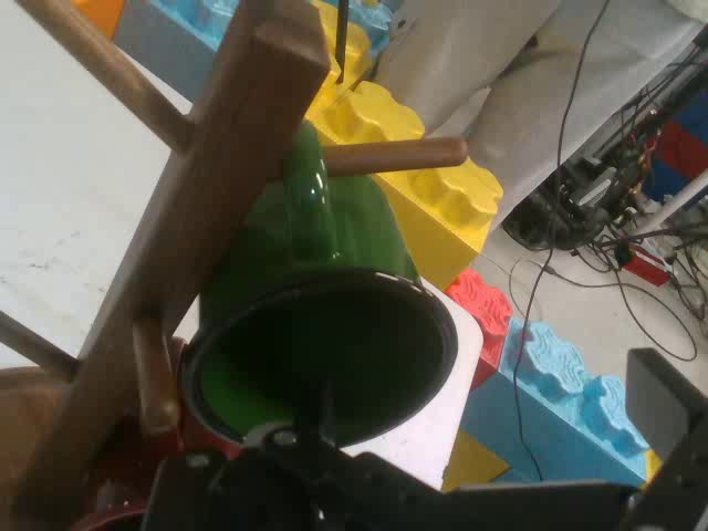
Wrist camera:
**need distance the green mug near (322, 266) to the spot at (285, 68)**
Around 6 cm.

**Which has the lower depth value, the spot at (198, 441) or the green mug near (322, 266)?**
The green mug near (322, 266).

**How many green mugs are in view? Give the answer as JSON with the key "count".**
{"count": 1}

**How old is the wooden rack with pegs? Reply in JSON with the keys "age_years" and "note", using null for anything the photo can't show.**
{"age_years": null, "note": "The photo can't show how old the wooden rack is."}

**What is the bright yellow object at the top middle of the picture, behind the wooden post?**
It is a large yellow toy building block with raised studs on top.

